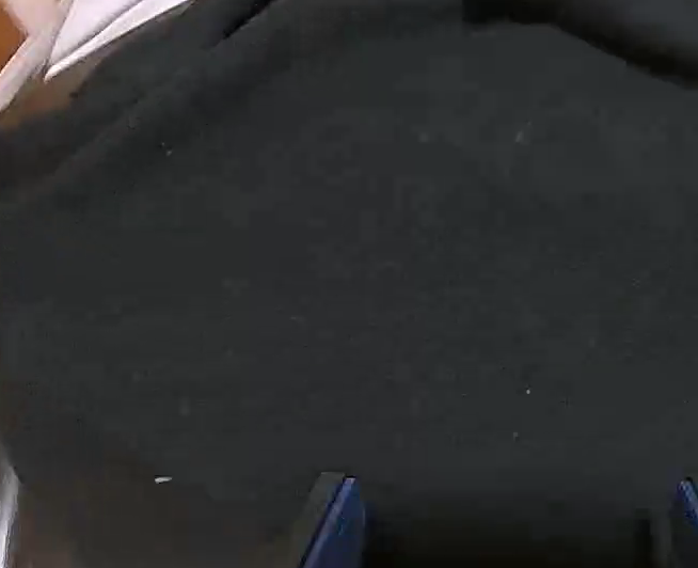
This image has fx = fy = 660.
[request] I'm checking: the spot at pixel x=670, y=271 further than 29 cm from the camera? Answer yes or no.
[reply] No
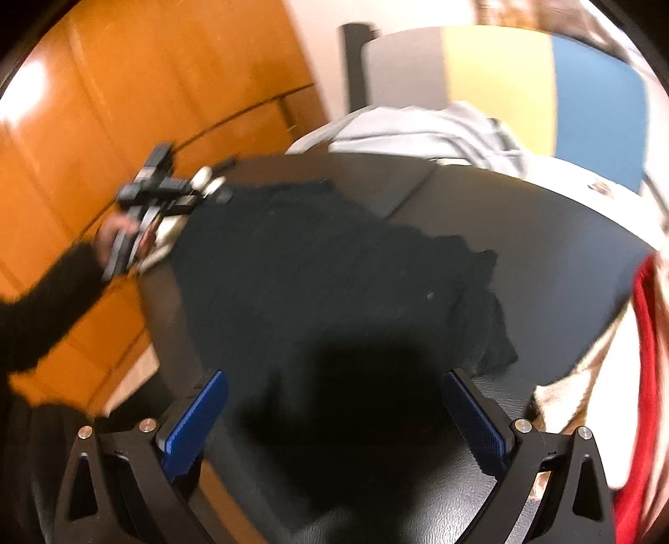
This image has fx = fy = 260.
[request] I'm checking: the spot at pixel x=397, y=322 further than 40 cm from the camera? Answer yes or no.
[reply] No
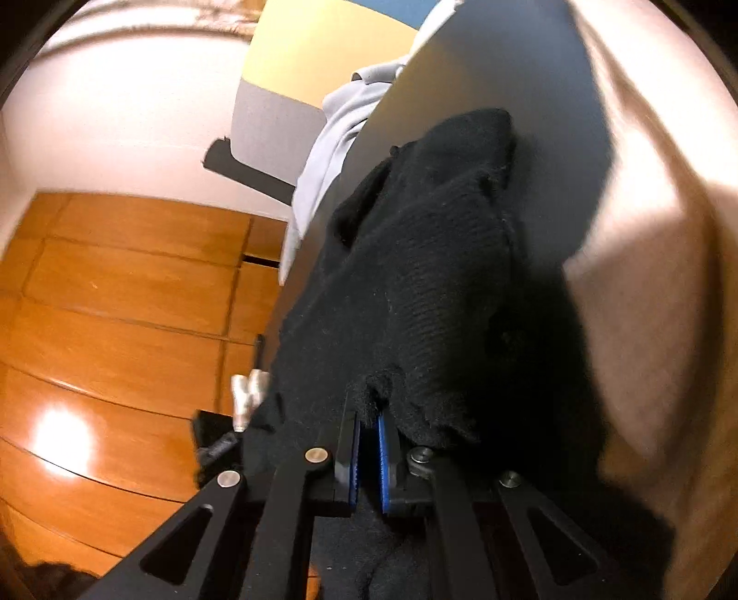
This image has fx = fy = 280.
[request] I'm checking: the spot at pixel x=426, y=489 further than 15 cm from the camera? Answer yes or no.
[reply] No
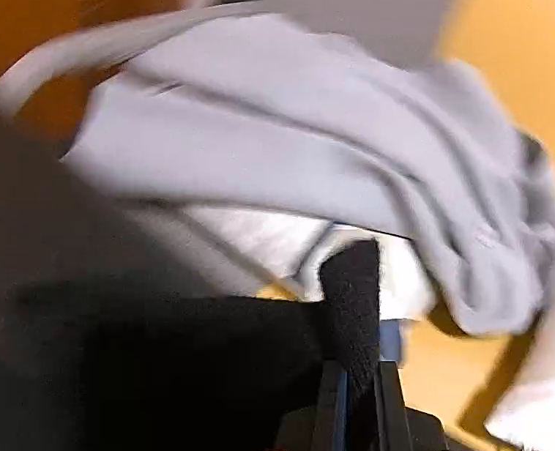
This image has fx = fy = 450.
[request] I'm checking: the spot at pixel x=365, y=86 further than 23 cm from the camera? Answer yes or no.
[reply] Yes
